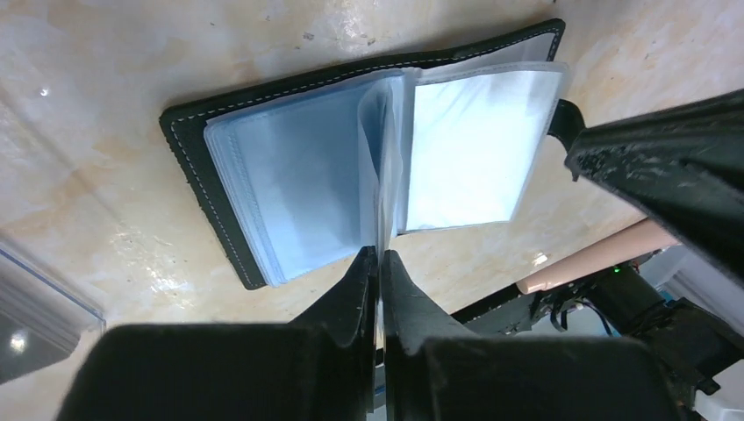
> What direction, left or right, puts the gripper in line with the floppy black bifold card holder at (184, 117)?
It's left for the floppy black bifold card holder.
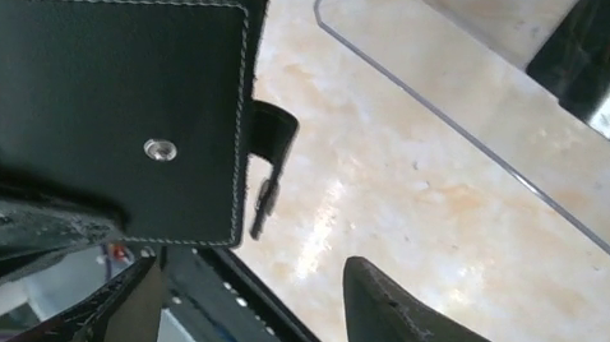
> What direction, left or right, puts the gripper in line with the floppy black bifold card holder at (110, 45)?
It's left for the floppy black bifold card holder.
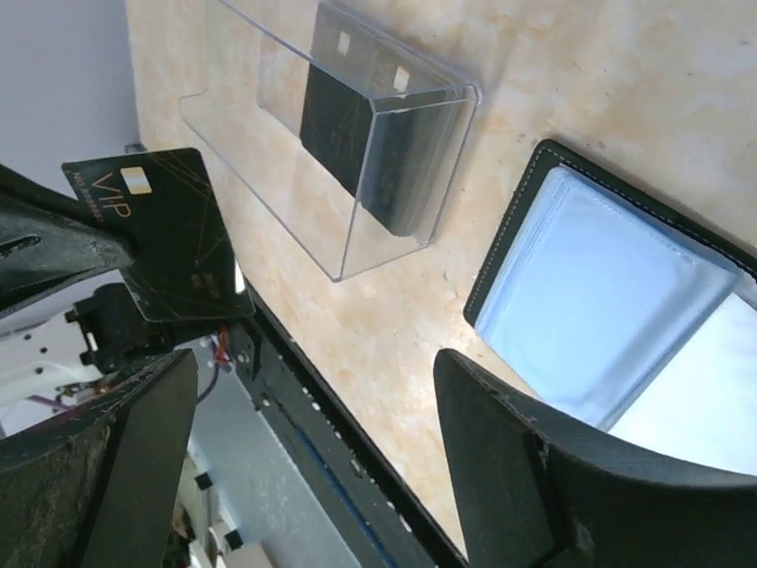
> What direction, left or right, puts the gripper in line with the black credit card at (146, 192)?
It's left for the black credit card at (146, 192).
